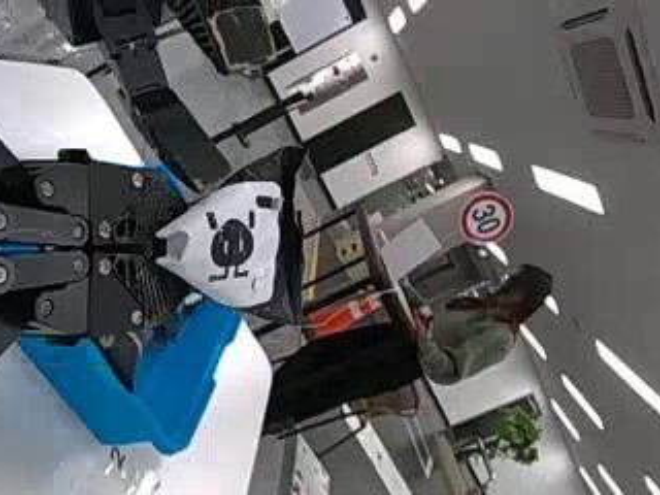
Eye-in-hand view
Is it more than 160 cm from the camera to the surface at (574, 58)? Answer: Yes
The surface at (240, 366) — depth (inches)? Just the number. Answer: 28.4
